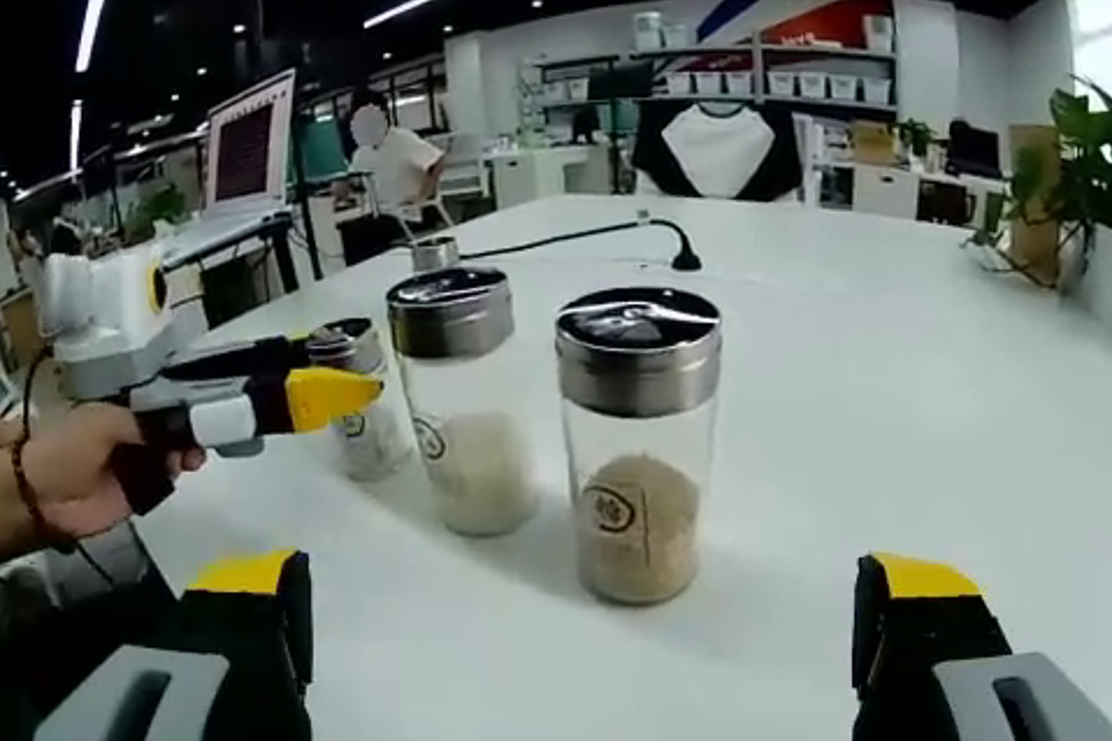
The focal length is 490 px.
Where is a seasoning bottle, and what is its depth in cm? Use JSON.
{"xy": [637, 347], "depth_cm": 13.9}
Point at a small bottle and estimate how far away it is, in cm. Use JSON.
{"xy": [372, 435], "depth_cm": 25.8}
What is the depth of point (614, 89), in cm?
369.4
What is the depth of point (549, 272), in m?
0.620
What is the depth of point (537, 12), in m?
5.026
